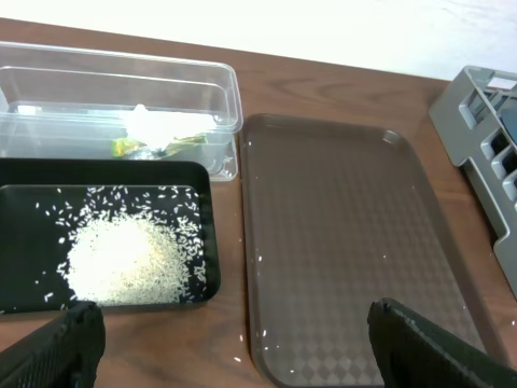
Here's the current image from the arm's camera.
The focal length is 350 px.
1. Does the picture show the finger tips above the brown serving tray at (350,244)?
No
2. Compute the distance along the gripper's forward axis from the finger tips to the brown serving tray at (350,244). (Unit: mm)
319
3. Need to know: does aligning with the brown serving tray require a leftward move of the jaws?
No
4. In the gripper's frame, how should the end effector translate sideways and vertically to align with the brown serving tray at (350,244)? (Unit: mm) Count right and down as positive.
155, 192
